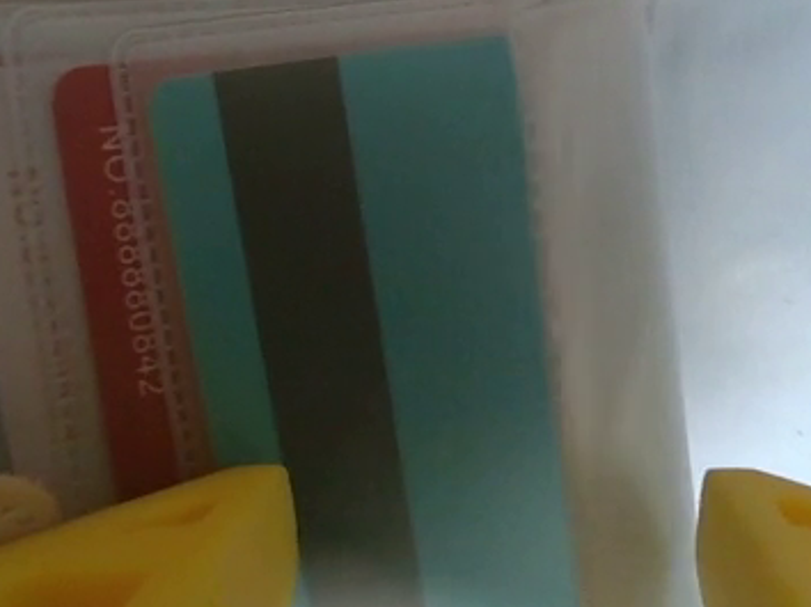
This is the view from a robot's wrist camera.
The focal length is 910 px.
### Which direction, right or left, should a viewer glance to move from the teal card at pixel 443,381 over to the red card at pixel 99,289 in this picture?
left

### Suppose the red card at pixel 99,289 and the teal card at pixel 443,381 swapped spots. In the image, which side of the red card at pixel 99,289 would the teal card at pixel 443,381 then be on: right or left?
left

